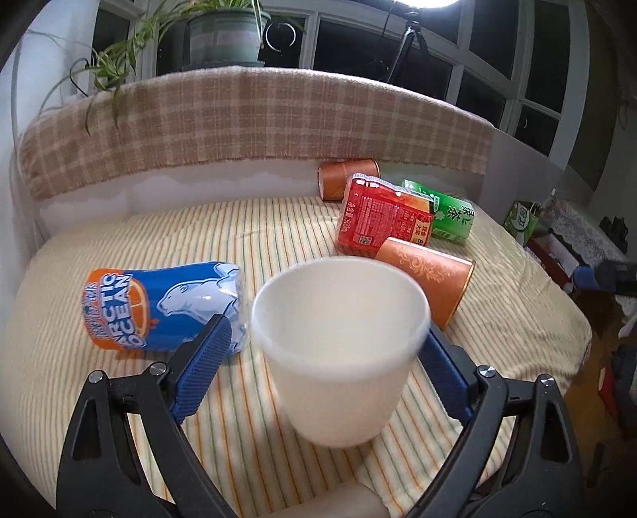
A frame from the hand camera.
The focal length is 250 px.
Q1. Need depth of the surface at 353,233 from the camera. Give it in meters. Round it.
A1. Roughly 0.25m.

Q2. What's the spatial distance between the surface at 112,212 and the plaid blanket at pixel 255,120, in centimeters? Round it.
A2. Roughly 26cm.

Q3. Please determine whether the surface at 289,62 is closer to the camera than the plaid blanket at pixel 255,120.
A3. No.

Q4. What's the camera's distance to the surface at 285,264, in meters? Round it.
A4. Roughly 0.25m.

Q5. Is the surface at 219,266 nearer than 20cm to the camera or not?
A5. Yes.

